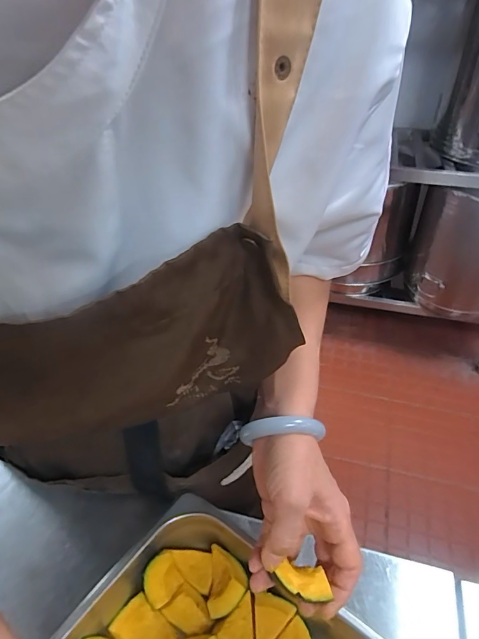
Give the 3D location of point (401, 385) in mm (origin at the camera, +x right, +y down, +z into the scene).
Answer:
(647, 265, 1573)

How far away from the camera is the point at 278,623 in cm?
34.9

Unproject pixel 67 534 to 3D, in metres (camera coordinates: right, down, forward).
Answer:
(-0.189, 0.239, 0.441)

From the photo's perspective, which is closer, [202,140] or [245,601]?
[202,140]

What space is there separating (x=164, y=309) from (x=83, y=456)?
0.767 ft

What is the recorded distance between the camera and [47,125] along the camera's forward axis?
16.0cm

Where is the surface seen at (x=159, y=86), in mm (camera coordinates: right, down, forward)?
(-34, -100, 178)

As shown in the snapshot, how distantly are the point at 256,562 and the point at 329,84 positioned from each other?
0.33 m

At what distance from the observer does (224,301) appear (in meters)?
0.25

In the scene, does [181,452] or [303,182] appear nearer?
[303,182]

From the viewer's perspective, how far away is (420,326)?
161.4cm

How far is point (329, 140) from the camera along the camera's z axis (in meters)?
0.21

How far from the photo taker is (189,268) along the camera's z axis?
0.724 ft

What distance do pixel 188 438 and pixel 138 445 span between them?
51mm

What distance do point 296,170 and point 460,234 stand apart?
1371 mm

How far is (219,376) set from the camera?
310 mm

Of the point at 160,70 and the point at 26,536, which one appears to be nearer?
the point at 160,70

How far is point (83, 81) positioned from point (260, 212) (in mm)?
96

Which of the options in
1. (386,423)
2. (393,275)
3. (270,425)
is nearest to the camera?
(270,425)

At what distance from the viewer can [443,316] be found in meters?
1.53

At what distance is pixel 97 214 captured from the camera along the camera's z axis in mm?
195

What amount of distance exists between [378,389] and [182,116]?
155.0 cm

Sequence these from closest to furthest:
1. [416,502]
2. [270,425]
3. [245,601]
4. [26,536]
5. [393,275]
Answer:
[270,425], [245,601], [26,536], [416,502], [393,275]
